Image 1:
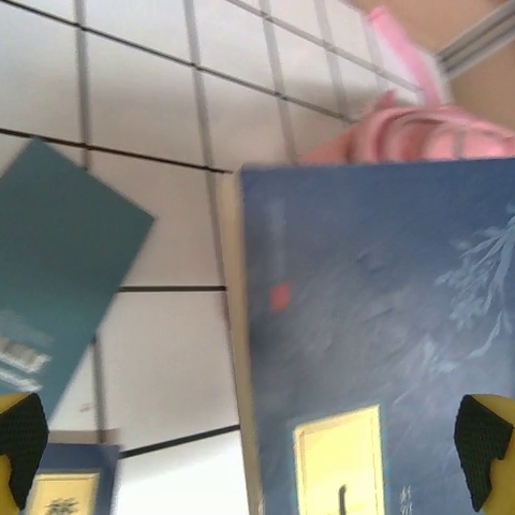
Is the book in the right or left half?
left
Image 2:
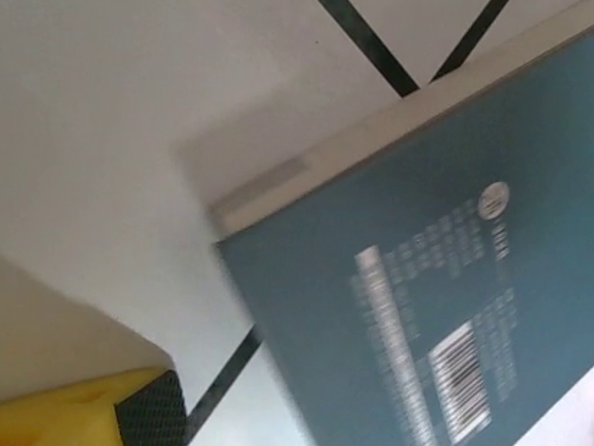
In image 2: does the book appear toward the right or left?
right
